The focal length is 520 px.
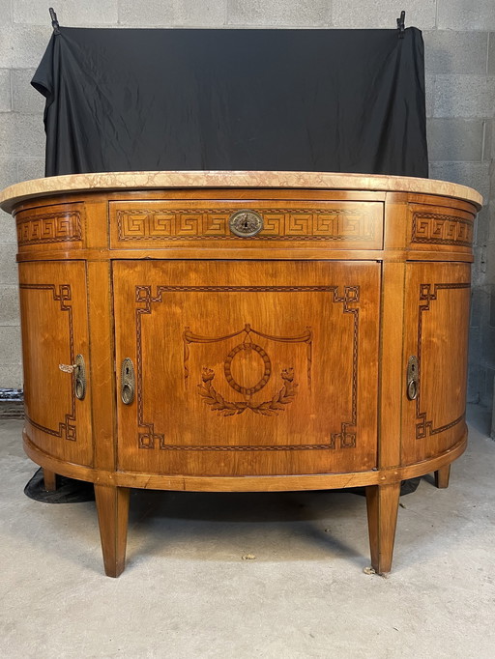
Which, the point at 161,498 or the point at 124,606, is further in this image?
the point at 161,498

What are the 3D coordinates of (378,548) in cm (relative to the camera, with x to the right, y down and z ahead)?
(33, 56, 133)

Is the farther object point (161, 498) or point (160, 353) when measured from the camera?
point (161, 498)

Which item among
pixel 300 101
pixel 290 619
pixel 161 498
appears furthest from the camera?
pixel 300 101

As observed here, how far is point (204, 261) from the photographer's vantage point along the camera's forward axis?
122cm

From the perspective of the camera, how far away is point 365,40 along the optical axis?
8.21ft

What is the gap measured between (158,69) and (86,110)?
1.30 feet

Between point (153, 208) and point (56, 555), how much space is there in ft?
3.25

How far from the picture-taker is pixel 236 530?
1.58 meters

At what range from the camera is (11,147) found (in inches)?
109

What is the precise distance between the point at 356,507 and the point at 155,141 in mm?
1877

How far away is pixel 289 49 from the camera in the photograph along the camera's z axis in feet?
8.30

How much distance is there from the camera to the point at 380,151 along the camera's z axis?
251 centimetres

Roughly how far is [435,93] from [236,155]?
45.8 inches

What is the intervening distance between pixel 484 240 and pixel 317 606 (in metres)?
2.25

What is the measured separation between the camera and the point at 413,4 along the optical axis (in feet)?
8.95

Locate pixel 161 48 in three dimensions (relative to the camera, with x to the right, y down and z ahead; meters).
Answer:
(-0.42, -1.36, 2.55)

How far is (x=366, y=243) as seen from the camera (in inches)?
48.9

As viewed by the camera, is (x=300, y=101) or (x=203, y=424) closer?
(x=203, y=424)

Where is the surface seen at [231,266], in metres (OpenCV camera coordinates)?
(-0.04, -0.15, 1.22)

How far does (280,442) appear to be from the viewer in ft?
4.19

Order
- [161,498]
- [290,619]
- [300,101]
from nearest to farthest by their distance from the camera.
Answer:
1. [290,619]
2. [161,498]
3. [300,101]

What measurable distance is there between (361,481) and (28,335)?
987 millimetres
